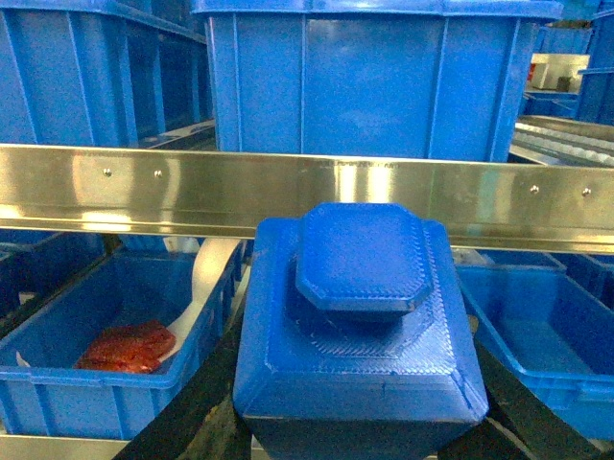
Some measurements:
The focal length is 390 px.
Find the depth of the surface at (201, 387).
6.6 centimetres.
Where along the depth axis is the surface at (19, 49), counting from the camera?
38.4 centimetres.
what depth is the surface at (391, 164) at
38.8 centimetres.
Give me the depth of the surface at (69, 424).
68.0 centimetres.
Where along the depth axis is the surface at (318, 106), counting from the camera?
39.6 centimetres.
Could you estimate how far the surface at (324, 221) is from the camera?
7.2 centimetres.
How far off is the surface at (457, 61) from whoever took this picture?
37.7 centimetres.
